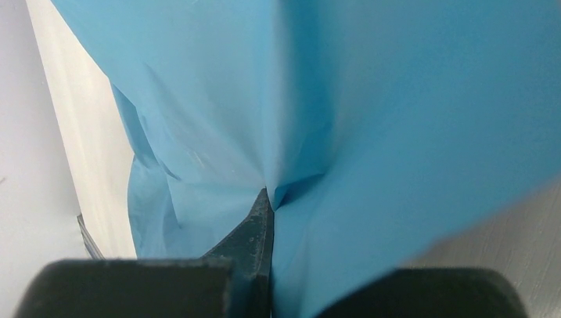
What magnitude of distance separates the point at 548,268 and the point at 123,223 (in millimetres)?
445

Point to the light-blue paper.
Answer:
[397, 110]

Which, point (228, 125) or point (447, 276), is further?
point (228, 125)

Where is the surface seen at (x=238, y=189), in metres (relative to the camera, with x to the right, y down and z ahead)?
(-0.024, 0.017, 0.191)

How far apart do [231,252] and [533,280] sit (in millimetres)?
78

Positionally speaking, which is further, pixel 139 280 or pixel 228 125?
pixel 228 125

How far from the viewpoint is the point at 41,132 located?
0.658m

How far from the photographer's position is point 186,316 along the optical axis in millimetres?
30

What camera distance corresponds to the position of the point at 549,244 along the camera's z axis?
0.272 feet

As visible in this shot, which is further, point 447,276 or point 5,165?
point 5,165

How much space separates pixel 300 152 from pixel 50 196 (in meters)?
0.753

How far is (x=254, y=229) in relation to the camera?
3.80 inches

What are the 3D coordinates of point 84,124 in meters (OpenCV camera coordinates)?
(-0.258, -0.046, 0.440)

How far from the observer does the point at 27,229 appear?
0.697 meters

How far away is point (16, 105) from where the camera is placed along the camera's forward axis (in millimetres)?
616

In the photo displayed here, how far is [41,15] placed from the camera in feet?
1.550

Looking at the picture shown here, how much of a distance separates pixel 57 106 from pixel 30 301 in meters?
0.658

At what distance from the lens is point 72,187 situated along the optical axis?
731mm
